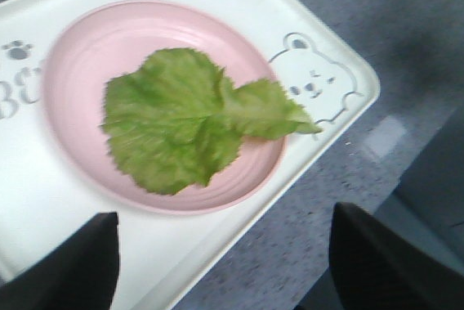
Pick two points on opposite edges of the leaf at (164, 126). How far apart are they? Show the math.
Actual size ≈ 14.2 cm
Edge pixels: (110, 152), (265, 78)
Size in the image = √((265 - 110)² + (152 - 78)²) = 172 px
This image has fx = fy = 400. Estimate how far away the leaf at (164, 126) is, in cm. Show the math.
Depth = focal length · actual size / size in the image = 400 · 14.2 / 172 = 33.0 cm
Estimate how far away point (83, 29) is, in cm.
34.7
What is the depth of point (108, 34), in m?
0.36
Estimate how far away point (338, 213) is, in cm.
11.1
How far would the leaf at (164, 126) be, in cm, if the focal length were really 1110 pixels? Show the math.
Depth = focal length · actual size / size in the image = 1110 · 14.2 / 172 = 91.6 cm
